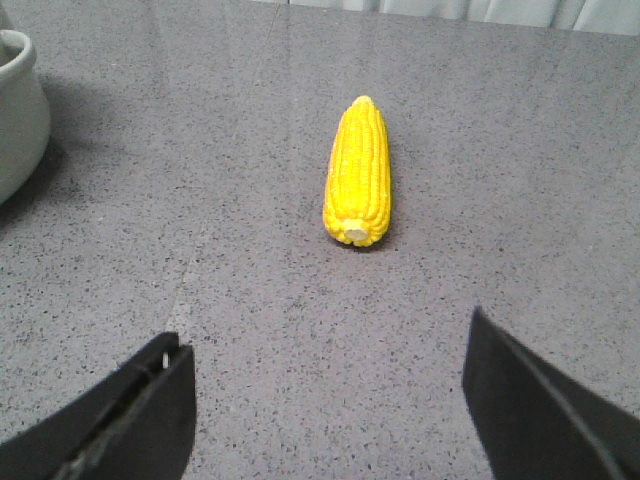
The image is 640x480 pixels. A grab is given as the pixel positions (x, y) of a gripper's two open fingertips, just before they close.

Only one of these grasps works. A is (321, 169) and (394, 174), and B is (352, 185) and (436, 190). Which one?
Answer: A

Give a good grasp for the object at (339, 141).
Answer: [[317, 164], [398, 173]]

